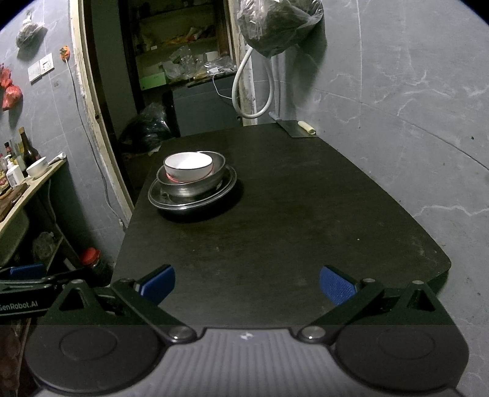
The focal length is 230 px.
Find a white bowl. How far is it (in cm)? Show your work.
Pixel: (185, 165)
Opposite edges: (164, 167), (212, 167)
Size in pixels = 212 - 164 = 48 px
Physical size ≈ 8.3 cm
Depth = focal length * physical size / size in pixels = 230 * 8.3 / 48 = 39.8 cm
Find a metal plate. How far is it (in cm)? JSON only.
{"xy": [158, 197], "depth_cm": 38.0}
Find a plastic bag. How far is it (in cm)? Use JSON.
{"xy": [270, 25], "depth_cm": 43.3}
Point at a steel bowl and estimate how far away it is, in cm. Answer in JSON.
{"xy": [189, 189], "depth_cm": 36.0}
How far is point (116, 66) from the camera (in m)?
1.461
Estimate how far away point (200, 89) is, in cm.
118.0
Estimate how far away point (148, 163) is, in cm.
180.5
